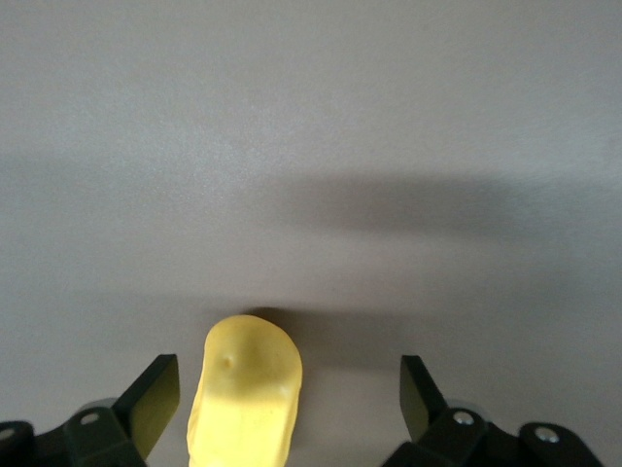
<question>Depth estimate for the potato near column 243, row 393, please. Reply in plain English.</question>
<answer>Close to 16.8 cm.</answer>
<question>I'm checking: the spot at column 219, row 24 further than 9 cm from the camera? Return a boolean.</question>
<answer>true</answer>
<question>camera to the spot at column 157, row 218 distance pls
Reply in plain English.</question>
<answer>Its depth is about 20.9 cm.</answer>
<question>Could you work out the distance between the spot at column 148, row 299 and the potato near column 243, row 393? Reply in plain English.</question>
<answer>Around 8.7 cm, point to point.</answer>
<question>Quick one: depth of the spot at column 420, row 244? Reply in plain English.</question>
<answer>Estimated at 20.1 cm.</answer>
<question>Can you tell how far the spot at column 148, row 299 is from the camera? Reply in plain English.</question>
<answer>Around 21.6 cm.</answer>
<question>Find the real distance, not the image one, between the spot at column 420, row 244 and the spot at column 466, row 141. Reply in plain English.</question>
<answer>I get 5.7 cm.</answer>
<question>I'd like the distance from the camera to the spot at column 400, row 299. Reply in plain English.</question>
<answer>Maybe 20.6 cm.</answer>
